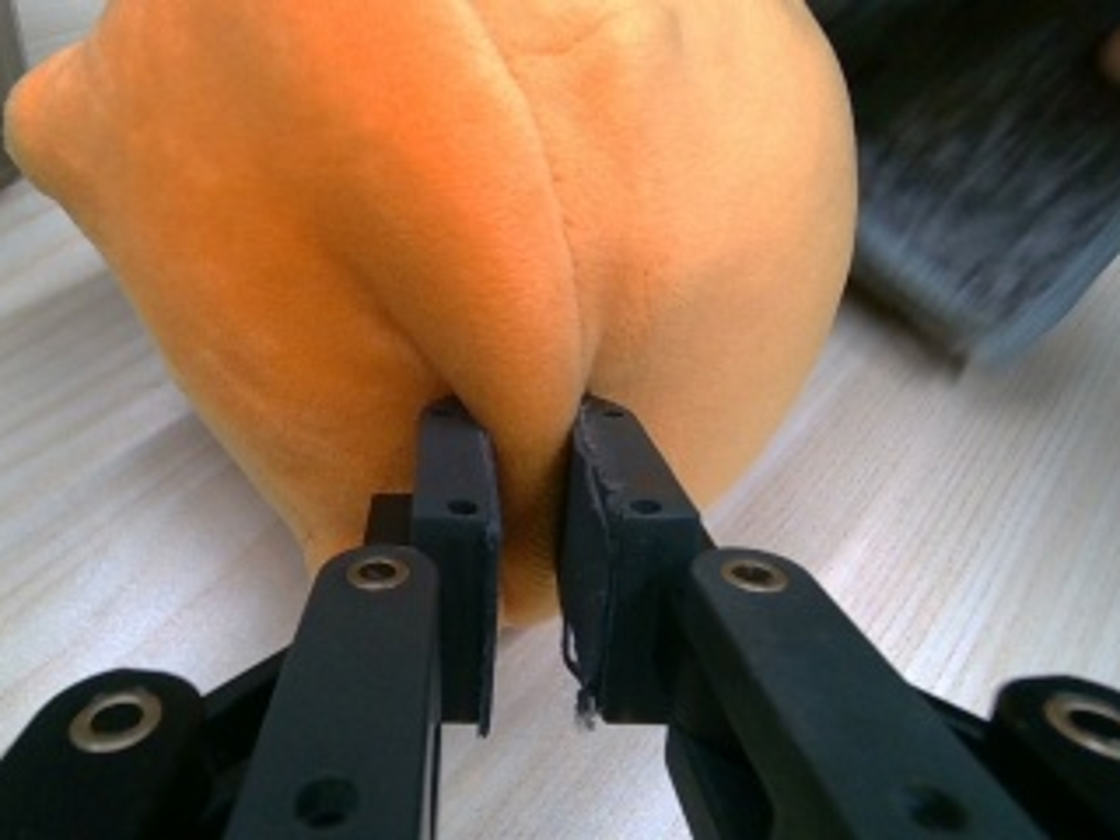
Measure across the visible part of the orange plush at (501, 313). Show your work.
Physical span ≈ 11.2 cm
Endpoints: (141, 313), (834, 313)
Span in the image = 834 - 141 = 693 px
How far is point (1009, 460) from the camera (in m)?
0.192
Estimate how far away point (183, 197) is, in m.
0.096
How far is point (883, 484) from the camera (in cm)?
18.2
